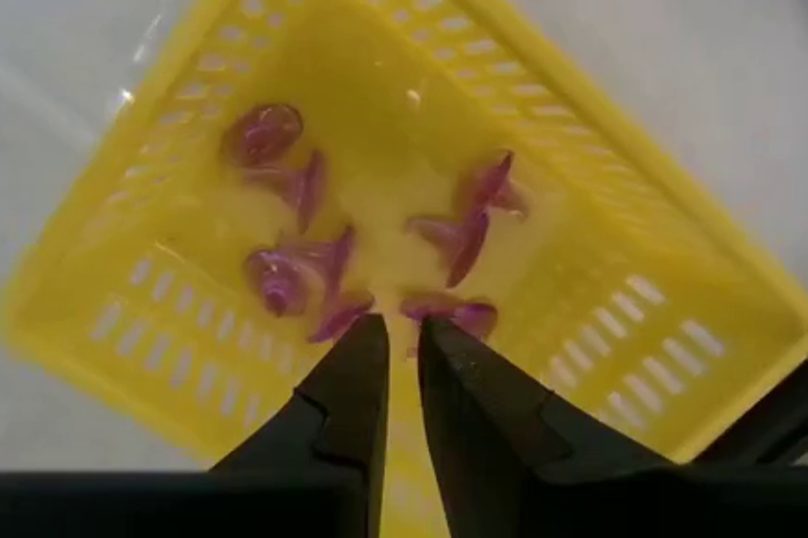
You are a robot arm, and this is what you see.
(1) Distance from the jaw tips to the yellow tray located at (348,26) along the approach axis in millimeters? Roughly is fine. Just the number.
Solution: 72
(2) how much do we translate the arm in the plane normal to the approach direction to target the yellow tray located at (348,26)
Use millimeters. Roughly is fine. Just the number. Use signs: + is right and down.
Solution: -13, -55
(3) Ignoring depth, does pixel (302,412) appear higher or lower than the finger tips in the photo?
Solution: lower
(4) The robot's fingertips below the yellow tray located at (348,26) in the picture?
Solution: yes
